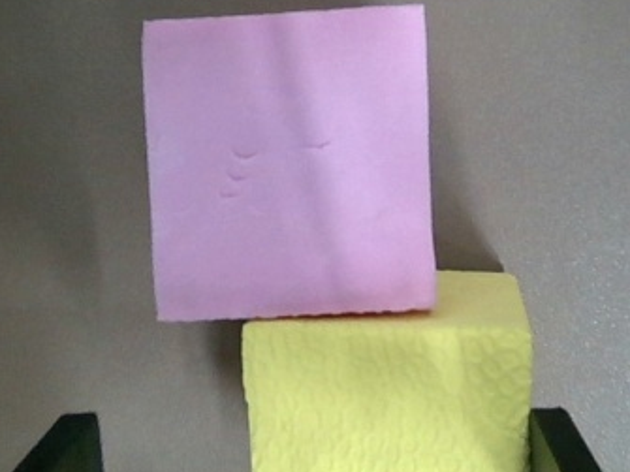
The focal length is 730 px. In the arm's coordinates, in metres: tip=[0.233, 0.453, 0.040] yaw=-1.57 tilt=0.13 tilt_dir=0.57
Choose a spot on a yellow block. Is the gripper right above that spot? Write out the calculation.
Yellow block: pixel (390, 454)
Spot straight below the gripper: (317, 420)
Error right in the image ≈ 0.017 m
Error up in the image ≈ -0.002 m
Image right, in the arm's axes = (cos(yaw), sin(yaw)) = (cos(-1.57), sin(-1.57)) = (0.001, -1.000)
Image up, in the arm's axes = (-sin(yaw), cos(yaw)) = (1.000, 0.001)
Move = error right × image right + error up × image up = 0.017 × (0.001, -1.000) + (-0.002) × (1.000, 0.001) = (-0.002, -0.017) m
Goal = tip + move = (0.233, 0.453) + (-0.002, -0.017) = (0.231, 0.436) m
Length of the move = √((-0.002)² + (-0.017)²) = 0.017 m
Lined up (within 0.02 m)? 0.017 < 0.02, so yes
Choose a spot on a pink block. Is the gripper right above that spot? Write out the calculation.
Pink block: pixel (288, 164)
Spot straight below the gripper: (317, 420)
Error right in the image ≈ -0.004 m
Error up in the image ≈ 0.058 m
Image right, in the arm's axes = (cos(yaw), sin(yaw)) = (cos(-1.57), sin(-1.57)) = (0.001, -1.000)
Image up, in the arm's axes = (-sin(yaw), cos(yaw)) = (1.000, 0.001)
Move = error right × image right + error up × image up = -0.004 × (0.001, -1.000) + 0.058 × (1.000, 0.001) = (0.058, 0.004) m
Goal = tip + move = (0.233, 0.453) + (0.058, 0.004) = (0.291, 0.457) m
Length of the move = √(0.058² + 0.004²) = 0.058 m
Lined up (within 0.02 m)? 0.058 ≥ 0.02, so no
